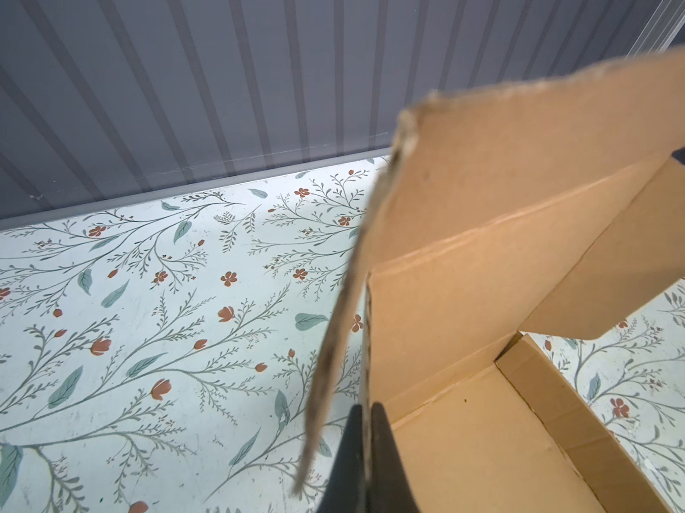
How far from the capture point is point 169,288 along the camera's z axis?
31.1cm

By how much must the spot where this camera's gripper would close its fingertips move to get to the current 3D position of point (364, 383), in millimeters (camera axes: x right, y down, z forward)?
(0, -12, 0)

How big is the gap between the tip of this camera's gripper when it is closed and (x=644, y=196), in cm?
15.5

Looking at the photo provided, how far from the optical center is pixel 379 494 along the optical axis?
0.198ft

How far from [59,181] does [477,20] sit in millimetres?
582

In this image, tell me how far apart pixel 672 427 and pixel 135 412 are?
17.62 inches

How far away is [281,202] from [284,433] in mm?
252

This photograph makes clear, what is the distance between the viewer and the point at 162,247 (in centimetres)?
34.3

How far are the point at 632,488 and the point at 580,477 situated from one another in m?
0.031

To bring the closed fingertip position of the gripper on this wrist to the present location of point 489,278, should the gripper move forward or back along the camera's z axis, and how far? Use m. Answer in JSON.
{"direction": "forward", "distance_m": 0.020}

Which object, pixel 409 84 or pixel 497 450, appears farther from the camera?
pixel 409 84

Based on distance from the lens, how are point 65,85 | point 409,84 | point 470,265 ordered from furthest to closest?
point 409,84
point 65,85
point 470,265

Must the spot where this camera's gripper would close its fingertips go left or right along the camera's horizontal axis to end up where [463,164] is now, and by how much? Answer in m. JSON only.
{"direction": "right", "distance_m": 0.016}

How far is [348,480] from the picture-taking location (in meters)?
0.064

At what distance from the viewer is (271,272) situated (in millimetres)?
321

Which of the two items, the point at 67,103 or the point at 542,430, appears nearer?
the point at 542,430

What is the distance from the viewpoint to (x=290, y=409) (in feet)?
0.793

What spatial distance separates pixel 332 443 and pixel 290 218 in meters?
0.238

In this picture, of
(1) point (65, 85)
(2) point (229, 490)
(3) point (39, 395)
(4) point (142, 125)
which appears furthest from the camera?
(4) point (142, 125)

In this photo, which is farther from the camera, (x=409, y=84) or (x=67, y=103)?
(x=409, y=84)

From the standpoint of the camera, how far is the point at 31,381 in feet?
0.856

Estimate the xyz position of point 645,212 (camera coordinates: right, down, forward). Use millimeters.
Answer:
(143, -20, 124)

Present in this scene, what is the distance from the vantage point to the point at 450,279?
0.097 meters

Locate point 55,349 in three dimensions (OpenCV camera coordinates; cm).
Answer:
(-25.1, 7.7, 27.6)

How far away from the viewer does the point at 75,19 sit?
28.9cm

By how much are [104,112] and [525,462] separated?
0.524m

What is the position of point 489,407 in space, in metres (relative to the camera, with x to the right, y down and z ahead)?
(0.125, 0.119, 0.234)
